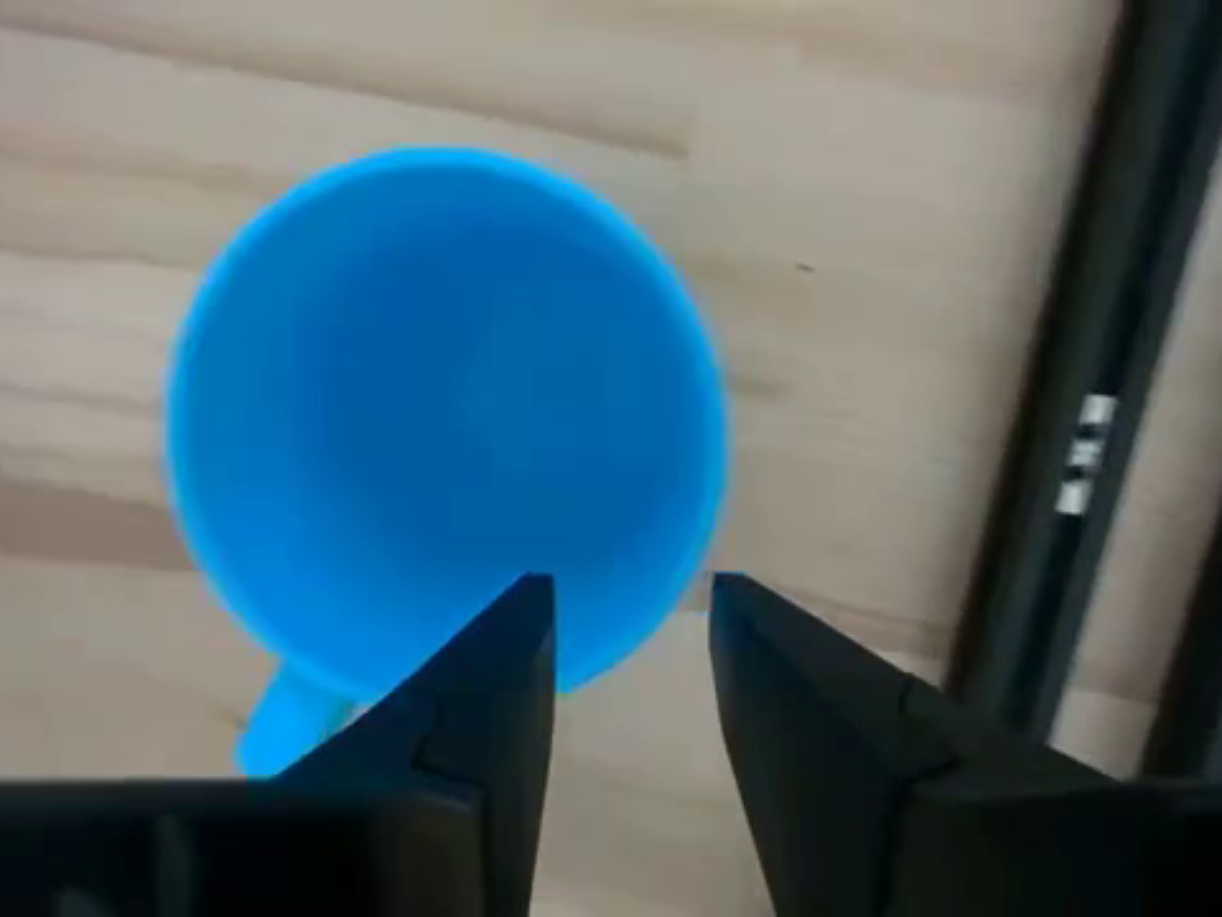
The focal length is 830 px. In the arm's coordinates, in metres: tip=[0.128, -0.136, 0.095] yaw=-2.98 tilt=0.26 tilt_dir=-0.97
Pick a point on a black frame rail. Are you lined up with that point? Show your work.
Black frame rail: pixel (1083, 383)
Spot straight below the gripper: (655, 481)
Offset right in the picture ~ 0.103 m
Offset up in the picture ~ 0.028 m
Picture right, in the arm's axes = (cos(yaw), sin(yaw)) = (cos(-2.98), sin(-2.98)) = (-0.987, -0.161)
Picture up, in the arm's axes = (-sin(yaw), cos(yaw)) = (0.161, -0.987)
Move = offset right * picture right + offset up * picture up = 0.103 * (-0.987, -0.161) + 0.028 * (0.161, -0.987) = (-0.097, -0.044) m
Target = tip + move = (0.128, -0.136) + (-0.097, -0.044) = (0.031, -0.180) m
Distance to move = sqrt((-0.097)**2 + (-0.044)**2) = 0.107 m
Lined up (within 0.02 m)? 0.107 >= 0.02, so no
